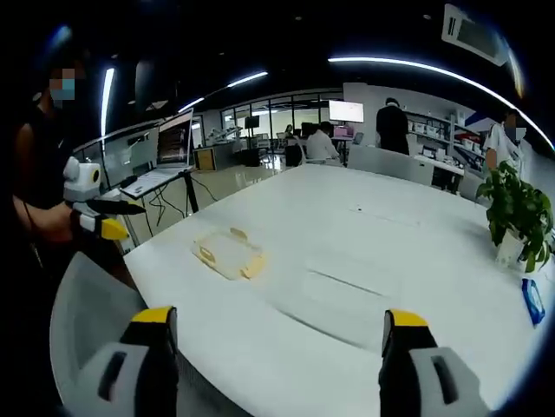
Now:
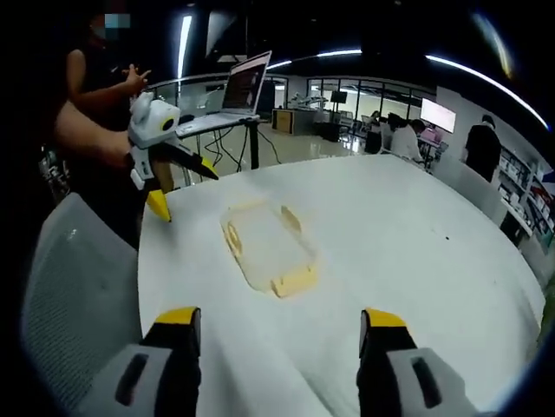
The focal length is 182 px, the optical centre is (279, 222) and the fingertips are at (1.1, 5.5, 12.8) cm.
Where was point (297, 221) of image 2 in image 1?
[243, 233]
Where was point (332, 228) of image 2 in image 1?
[269, 231]
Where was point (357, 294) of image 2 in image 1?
[298, 261]
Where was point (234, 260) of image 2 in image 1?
[211, 269]
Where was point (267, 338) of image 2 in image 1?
[246, 303]
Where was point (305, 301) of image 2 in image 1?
[265, 275]
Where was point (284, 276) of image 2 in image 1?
[247, 266]
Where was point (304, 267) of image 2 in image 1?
[256, 257]
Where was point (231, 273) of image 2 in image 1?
[212, 276]
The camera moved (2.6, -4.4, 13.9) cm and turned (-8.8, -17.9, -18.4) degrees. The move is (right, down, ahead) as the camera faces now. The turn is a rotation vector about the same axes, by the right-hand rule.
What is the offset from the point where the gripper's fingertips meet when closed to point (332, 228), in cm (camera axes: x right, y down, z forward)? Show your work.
Match in image 1: (269, 231)
Lens distortion: small
Corrected for the turn = (269, 231) rotated by (8.8, 17.9, 18.4) degrees = (328, 209)
Disparity in y = 209 - 228 = -19 px
Pixels from centre = 209 - 222 = -13 px
Depth = (focal length * move down - pixels from centre * move ahead) / disparity = (182 * (-4.4) - (-13) * 13.9) / (-19) = (-800.8 - (-180.7)) / (-19) = -620.1 / (-19) = 32.6 cm
Right of the camera: about 9.9 cm
Down from the camera: about 1.2 cm
Offset = (right, down, depth) - fingertips = (9.9, 1.2, 32.6) - (1.1, 5.5, 12.8) = (8.8, -4.3, 19.8) cm
Between the fingers? no
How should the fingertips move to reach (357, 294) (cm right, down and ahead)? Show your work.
Match in image 1: (298, 261)
Lens distortion: too large to triangulate
Depth: about 21.4 cm
Right of the camera: about 10.5 cm
Down from the camera: about 9.6 cm
Offset = (right, down, depth) - fingertips = (10.5, 9.6, 21.4) - (1.1, 5.5, 12.8) = (9.4, 4.1, 8.6) cm
Between the fingers? no
